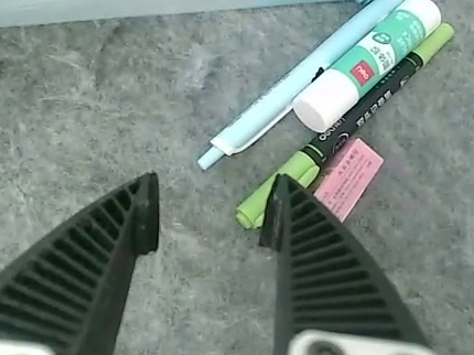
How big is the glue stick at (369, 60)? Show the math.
Physical size ≈ 8.5 cm
Endpoints: (302, 121), (434, 3)
Size in the image = √((434 − 302)² + (121 − 3)²) = 177 px
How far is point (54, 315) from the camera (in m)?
0.085
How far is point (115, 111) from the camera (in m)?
0.214
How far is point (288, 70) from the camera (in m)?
0.230
